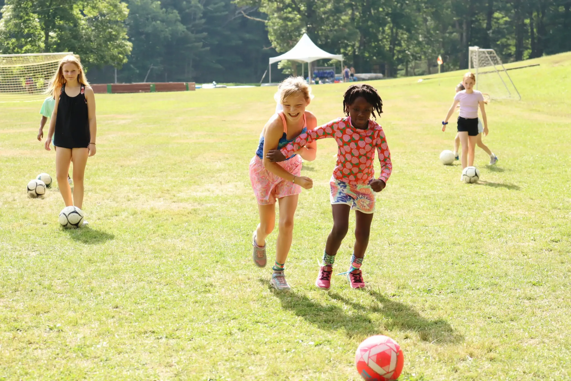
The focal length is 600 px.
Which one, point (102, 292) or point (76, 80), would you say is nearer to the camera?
point (102, 292)

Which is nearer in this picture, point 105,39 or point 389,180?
point 389,180

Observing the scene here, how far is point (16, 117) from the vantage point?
23.8 metres

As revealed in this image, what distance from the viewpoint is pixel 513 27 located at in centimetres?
6794

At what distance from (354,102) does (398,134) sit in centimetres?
1312

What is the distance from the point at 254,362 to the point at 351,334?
2.55 feet

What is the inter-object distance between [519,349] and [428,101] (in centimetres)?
2565

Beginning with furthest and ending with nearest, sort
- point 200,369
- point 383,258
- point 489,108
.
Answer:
point 489,108 → point 383,258 → point 200,369

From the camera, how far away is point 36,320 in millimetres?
4469

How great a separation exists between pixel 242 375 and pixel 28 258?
338 cm

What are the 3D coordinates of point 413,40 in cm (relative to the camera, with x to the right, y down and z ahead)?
(1379, -1616, 6506)

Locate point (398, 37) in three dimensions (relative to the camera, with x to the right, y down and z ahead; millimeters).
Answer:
(12732, -17185, 67875)

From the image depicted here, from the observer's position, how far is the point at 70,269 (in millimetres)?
5707

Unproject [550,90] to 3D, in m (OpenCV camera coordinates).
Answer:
(12.54, -4.73, 28.55)

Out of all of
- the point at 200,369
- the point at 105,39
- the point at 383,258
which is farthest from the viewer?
the point at 105,39

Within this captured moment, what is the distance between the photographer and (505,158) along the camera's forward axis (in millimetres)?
12664

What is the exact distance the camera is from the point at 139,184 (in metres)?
10.4

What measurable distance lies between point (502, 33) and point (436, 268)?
69016 mm

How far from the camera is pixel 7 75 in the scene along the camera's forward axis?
80.0ft

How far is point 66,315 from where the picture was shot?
4.56 metres

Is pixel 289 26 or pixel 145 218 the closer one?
pixel 145 218

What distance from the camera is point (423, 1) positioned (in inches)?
2520

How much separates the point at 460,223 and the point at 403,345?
3738 mm
